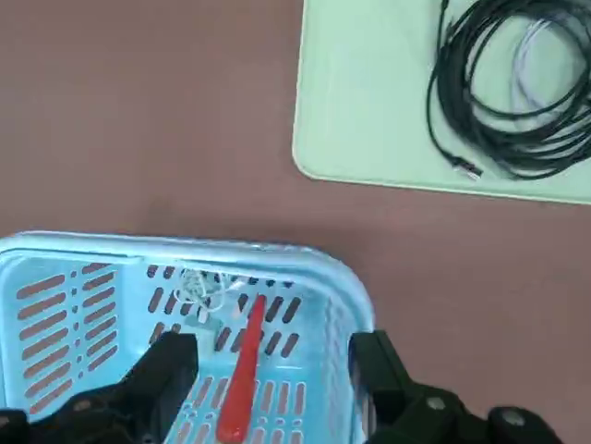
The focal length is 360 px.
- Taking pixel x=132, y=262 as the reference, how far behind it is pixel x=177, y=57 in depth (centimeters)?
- ~14.0 centimeters
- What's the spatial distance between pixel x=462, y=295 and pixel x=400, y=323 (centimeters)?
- ~8.1 centimeters
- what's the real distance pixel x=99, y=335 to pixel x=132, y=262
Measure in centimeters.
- ~22.6 centimeters
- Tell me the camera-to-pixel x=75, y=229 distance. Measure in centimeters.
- ~45.1 centimeters
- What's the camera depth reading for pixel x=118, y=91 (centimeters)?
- ~42.0 centimeters
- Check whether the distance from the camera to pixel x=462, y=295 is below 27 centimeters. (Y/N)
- N
